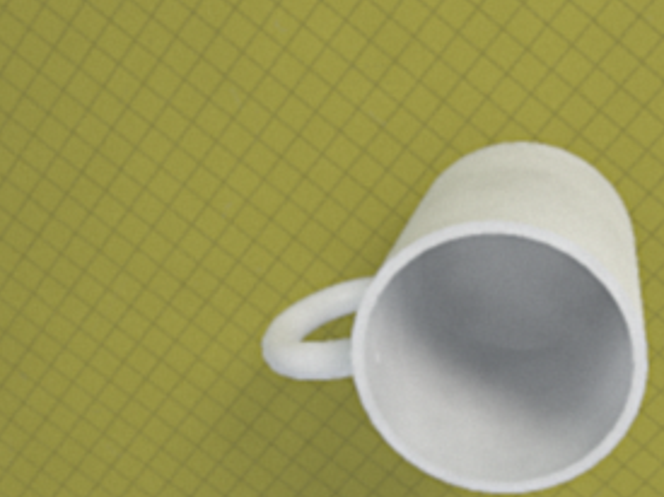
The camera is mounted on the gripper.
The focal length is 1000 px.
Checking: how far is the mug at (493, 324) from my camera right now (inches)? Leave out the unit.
13.4
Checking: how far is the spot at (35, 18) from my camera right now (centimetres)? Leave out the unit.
35.1
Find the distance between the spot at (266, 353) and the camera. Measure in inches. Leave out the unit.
11.5
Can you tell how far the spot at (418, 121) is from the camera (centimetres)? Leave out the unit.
32.9
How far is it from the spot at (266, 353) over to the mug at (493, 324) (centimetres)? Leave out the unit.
8.8
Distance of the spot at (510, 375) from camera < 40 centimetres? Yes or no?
yes
